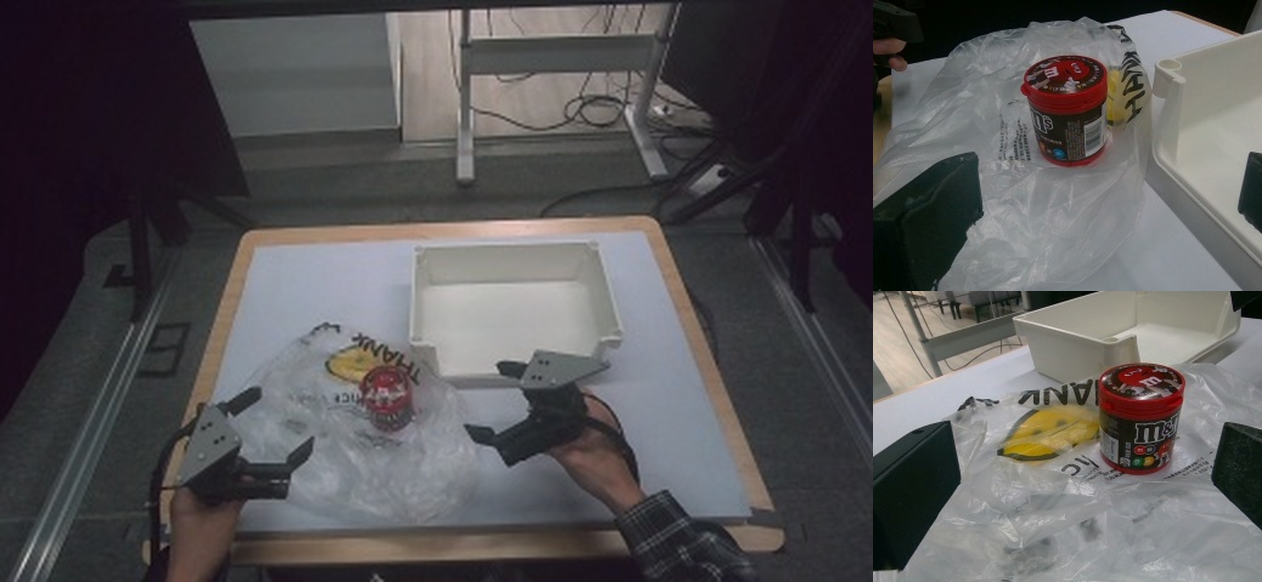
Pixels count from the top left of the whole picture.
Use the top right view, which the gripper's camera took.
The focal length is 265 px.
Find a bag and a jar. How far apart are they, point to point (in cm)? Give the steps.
Bag: at (1012, 201), depth ≈ 16.9 cm
Jar: at (1067, 109), depth ≈ 18.8 cm
Difference in the image plane ≈ 7.0 cm
Depth difference = 18.8 - 16.9 = 1.9 cm
Total distance = √(difference in the image plane² + depth difference²) = √(7.0² + 1.9²) = 7.3 cm
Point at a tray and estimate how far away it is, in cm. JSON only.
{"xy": [1218, 109], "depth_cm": 26.6}
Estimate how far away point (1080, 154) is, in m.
0.220
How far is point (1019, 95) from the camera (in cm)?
30.5
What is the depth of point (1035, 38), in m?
0.331
